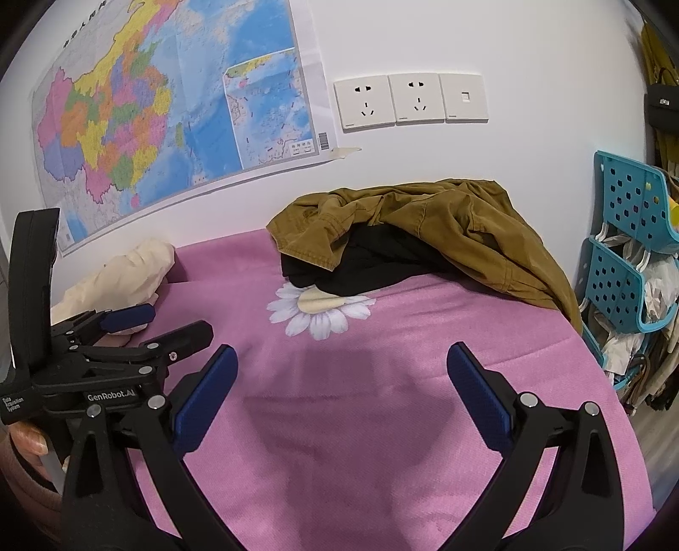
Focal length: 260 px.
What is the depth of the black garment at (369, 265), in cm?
33.1
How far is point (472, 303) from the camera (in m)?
0.264
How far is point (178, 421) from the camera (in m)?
0.060
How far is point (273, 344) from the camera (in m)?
0.273
